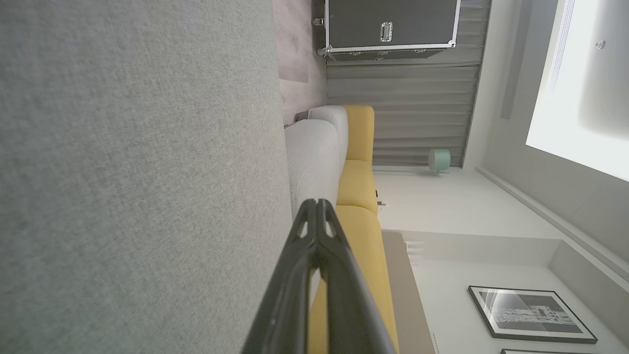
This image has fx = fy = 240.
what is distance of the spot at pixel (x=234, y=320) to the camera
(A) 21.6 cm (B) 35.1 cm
A
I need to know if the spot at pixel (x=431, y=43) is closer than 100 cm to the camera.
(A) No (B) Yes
A
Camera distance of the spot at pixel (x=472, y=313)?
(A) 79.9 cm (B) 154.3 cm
B
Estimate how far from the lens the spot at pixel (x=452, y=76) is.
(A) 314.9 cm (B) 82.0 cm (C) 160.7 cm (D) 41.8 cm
A
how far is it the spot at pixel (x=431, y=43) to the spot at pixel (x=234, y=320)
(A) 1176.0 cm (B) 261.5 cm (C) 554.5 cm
B
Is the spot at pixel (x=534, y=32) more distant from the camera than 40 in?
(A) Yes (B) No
A
